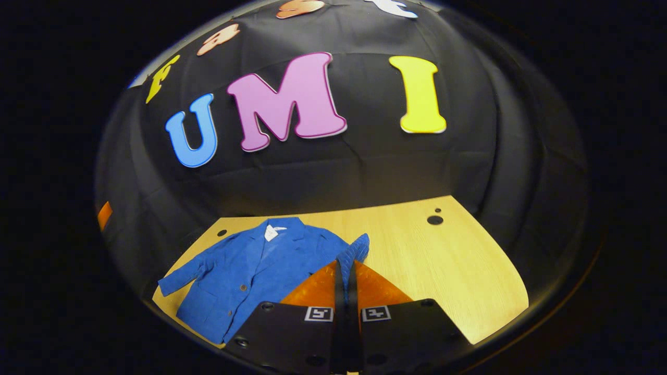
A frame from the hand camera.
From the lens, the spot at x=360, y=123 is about 43cm away.
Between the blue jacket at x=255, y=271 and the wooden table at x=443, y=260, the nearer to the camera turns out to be the wooden table.
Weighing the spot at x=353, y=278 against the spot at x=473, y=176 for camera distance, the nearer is the spot at x=353, y=278.
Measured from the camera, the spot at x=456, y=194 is 54cm away.
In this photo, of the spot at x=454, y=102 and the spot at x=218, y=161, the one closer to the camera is the spot at x=454, y=102.
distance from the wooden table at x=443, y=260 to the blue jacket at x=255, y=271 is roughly 49cm
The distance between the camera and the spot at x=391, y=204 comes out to 60cm.
